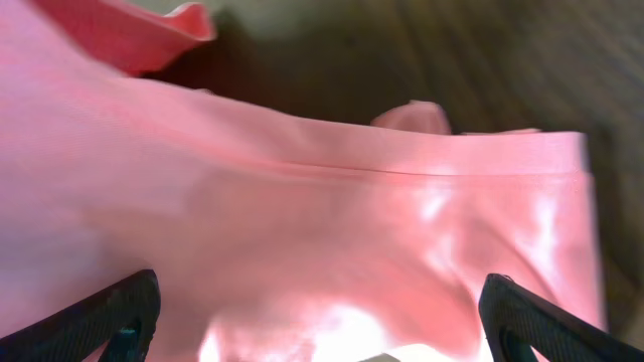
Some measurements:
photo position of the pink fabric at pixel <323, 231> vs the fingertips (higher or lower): Higher.
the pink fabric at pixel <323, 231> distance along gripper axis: 6.8 centimetres.
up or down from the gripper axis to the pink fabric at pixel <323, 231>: Down.
